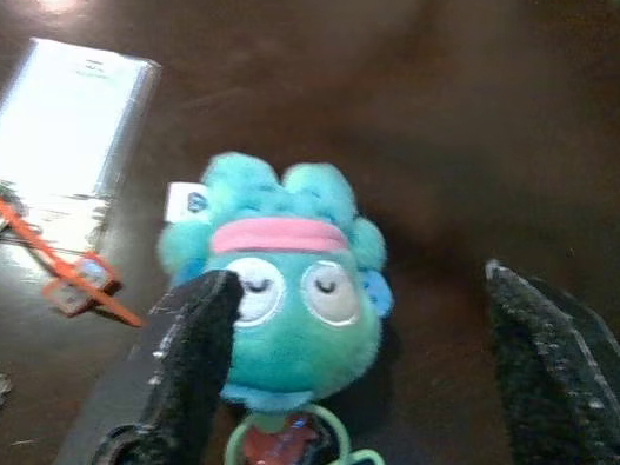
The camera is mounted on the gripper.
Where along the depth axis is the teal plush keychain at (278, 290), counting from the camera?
15.0 centimeters
